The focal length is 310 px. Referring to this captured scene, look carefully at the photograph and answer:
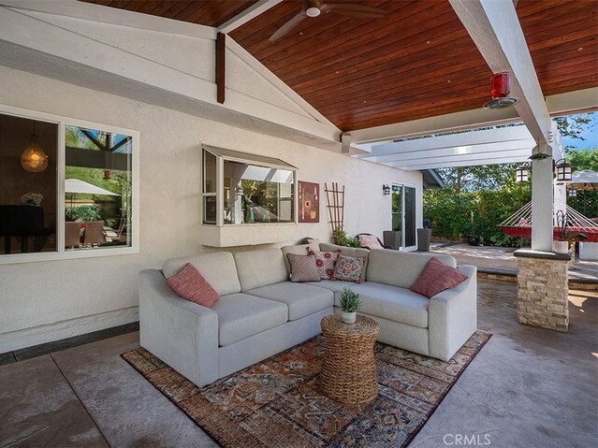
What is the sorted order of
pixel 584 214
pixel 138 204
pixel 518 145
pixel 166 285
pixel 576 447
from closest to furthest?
pixel 576 447
pixel 166 285
pixel 138 204
pixel 518 145
pixel 584 214

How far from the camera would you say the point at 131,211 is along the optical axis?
12.9 ft

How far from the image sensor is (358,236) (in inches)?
297

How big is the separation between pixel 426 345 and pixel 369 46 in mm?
3634

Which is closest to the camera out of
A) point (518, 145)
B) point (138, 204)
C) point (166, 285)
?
point (166, 285)

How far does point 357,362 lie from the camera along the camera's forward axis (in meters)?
2.34

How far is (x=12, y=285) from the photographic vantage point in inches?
123

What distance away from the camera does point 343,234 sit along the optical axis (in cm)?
715

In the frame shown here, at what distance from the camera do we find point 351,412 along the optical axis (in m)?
2.18

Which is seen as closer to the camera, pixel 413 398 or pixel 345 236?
pixel 413 398

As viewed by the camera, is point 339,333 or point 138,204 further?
point 138,204

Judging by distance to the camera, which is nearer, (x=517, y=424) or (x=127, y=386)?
(x=517, y=424)

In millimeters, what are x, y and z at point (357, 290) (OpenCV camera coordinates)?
(695, 797, 3685)

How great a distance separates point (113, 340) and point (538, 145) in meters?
6.05

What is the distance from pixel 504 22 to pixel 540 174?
2987mm

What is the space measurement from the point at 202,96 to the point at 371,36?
7.38 ft

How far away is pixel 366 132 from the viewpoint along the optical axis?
6.27 metres

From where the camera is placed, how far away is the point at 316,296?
11.6ft

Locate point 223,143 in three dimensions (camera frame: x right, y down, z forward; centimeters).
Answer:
(-122, -129, 494)

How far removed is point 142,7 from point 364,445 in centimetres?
453

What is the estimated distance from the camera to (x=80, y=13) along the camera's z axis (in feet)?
9.76

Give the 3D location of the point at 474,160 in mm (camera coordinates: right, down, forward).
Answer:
(4711, -1712, 8281)

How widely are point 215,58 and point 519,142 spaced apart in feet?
19.5
